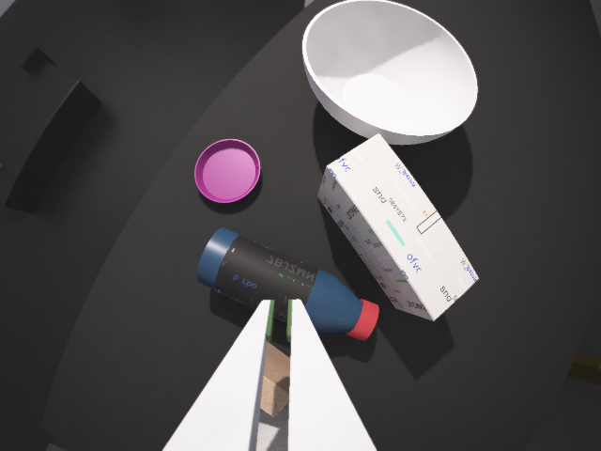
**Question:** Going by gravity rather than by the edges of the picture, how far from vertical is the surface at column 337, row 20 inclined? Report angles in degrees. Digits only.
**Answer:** 13

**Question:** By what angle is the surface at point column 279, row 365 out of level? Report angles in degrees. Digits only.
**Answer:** 90

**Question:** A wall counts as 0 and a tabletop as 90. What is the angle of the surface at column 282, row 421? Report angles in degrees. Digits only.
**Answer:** 3

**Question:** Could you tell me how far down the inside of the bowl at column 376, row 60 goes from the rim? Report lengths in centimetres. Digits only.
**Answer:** 7

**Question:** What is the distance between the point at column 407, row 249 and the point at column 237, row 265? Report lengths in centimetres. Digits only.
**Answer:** 11

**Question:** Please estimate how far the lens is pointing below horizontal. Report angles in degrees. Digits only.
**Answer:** 81

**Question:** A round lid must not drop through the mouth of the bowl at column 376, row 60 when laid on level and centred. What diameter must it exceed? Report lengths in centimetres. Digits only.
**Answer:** 14

